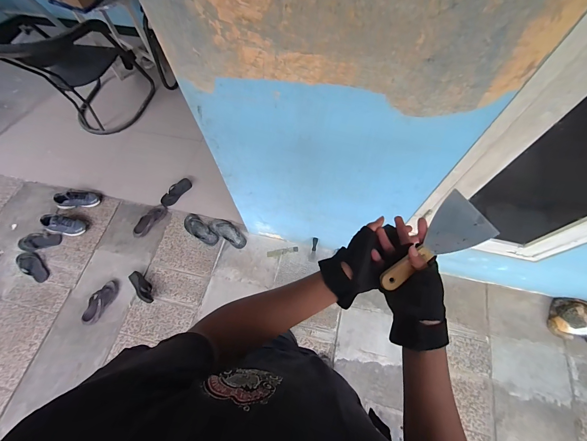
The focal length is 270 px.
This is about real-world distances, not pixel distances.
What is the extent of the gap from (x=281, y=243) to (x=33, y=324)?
157.3 centimetres

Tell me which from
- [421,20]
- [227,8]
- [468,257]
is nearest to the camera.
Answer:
[421,20]

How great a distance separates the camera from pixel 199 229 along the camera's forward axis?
73.08 inches

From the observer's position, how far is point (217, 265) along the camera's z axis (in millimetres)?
1758

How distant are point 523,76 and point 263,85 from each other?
57.6 centimetres

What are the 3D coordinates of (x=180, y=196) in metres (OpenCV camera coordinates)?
(-0.810, -0.174, 1.956)

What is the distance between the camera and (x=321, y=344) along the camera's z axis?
1.544m

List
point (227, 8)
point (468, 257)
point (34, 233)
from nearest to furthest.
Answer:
1. point (227, 8)
2. point (468, 257)
3. point (34, 233)

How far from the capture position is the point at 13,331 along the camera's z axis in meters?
1.659

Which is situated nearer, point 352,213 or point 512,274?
point 352,213

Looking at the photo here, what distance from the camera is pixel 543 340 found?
5.030 ft

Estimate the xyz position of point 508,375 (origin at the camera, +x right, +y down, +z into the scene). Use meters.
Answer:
(1.153, 0.829, 1.464)

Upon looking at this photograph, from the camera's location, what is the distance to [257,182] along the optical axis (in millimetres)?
1216

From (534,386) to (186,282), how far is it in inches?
78.94

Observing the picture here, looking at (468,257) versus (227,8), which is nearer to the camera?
(227,8)

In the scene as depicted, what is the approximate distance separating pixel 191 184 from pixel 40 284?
110.8 cm

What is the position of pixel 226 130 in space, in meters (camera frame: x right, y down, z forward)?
(-0.229, -0.309, 0.937)

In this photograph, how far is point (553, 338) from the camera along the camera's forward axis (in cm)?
152.1

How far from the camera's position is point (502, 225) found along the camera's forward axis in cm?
187.7

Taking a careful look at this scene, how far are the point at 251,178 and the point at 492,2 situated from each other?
0.914 meters

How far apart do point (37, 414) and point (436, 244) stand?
0.494 metres

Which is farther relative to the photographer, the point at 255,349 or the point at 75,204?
the point at 75,204

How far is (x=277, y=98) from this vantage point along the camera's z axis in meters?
0.748
